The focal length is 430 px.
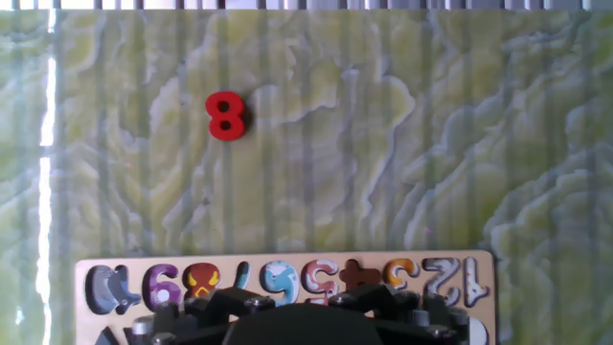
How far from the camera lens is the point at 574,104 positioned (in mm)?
412

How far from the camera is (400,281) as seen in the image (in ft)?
1.317

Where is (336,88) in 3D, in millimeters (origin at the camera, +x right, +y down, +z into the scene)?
(26, -76, 410)

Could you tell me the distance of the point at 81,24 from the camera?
1.344 ft

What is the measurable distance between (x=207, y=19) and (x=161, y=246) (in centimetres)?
21.8

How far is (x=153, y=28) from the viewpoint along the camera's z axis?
410 mm

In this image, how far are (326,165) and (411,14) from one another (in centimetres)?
16.4

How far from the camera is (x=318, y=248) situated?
16.09 inches

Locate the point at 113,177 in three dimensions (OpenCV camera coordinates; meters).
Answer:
(-0.184, 0.009, 0.408)

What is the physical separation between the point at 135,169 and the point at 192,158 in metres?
0.054

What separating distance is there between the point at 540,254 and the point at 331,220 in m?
0.199

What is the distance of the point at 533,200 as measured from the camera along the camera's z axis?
41.1 centimetres

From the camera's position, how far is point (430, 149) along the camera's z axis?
410 millimetres

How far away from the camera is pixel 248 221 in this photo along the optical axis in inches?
16.10

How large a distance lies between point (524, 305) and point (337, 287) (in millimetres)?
177

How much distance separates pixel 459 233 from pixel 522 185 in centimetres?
7.5

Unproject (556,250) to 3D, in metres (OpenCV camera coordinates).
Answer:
(0.233, 0.077, 0.410)

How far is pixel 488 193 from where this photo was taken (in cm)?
41.0
